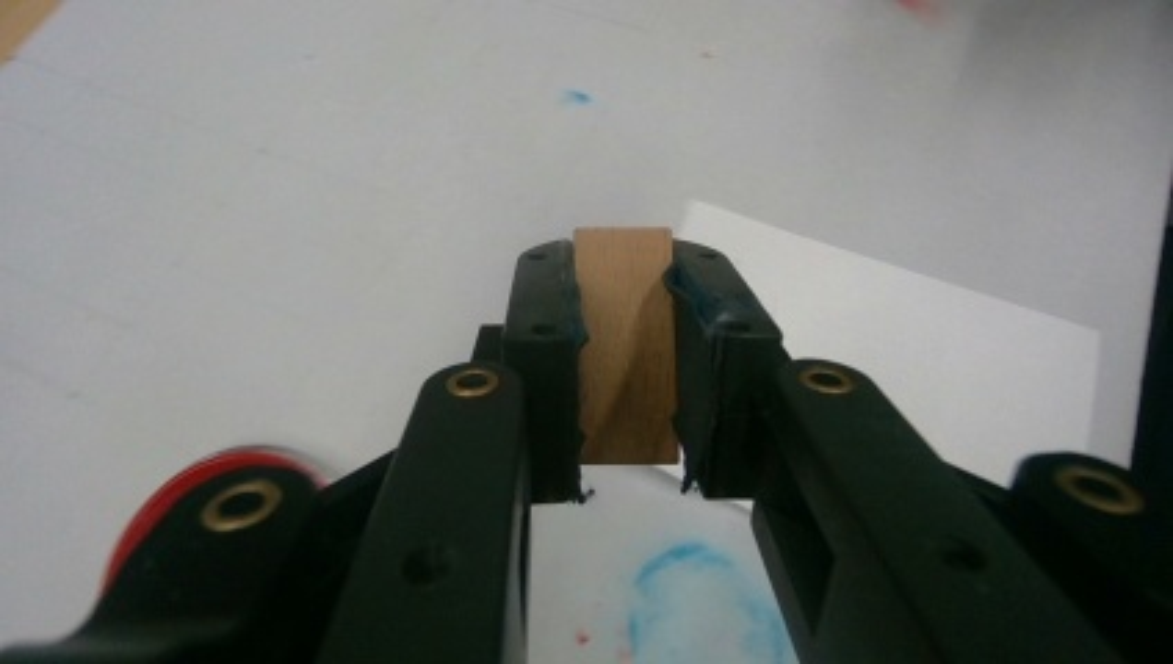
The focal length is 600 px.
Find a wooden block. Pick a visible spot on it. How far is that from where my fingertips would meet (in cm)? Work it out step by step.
Where the fingertips would meet: pixel (613, 306), depth ~ 10.8 cm
Wooden block: pixel (621, 255), depth ~ 10.5 cm
Forward = object depth - fingertip depth = 10.5 - 10.8 = -0.3 cm
Right of the fingertips ~ 0.1 cm
Down from the fingertips ~ -0.9 cm
Distance = sqrt(forward**2 + right**2 + down**2) = sqrt((-0.3)**2 + 0.1**2 + (-0.9)**2) = 1.0 cm
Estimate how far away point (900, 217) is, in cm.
22.6
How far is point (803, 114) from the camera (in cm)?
24.5
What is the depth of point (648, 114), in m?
0.251
